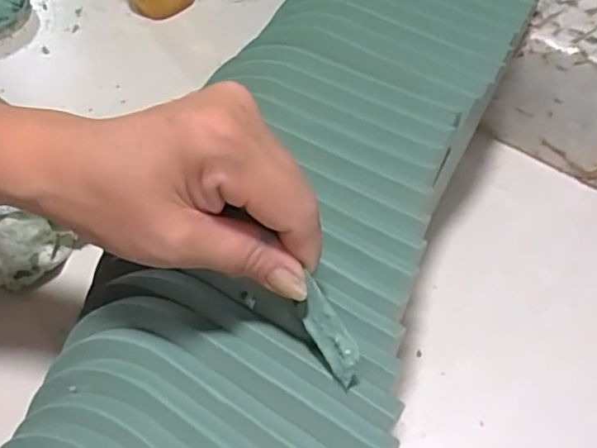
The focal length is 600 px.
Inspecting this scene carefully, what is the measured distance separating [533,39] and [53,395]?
1.186 feet

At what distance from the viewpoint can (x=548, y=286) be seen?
0.412 metres

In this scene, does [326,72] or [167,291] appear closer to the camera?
[167,291]

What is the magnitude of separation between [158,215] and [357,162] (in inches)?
5.39

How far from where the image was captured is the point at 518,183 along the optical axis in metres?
0.463

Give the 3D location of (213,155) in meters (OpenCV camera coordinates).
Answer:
(-0.029, -0.023, 0.206)

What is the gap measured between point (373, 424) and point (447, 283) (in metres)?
0.191

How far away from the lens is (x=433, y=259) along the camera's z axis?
423 mm

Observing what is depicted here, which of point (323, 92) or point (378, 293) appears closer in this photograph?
point (378, 293)

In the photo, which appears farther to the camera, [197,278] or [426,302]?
[426,302]

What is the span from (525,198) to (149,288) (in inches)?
11.57

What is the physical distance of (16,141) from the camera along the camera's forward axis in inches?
9.12

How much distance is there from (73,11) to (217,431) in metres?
0.524

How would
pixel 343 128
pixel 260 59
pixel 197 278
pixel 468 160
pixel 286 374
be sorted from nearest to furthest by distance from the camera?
1. pixel 286 374
2. pixel 197 278
3. pixel 343 128
4. pixel 260 59
5. pixel 468 160

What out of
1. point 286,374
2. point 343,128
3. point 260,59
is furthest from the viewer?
point 260,59

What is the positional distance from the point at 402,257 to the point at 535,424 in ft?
0.505

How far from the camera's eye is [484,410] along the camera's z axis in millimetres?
365

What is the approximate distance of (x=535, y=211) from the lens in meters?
0.447

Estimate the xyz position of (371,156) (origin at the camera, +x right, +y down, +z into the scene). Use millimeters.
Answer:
(38, -36, 322)

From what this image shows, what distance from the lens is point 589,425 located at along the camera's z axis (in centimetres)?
35.8

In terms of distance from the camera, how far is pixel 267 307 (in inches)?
10.82

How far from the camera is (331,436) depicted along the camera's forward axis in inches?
9.59

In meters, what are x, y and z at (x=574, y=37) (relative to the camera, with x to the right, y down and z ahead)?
(0.179, -0.121, 0.403)
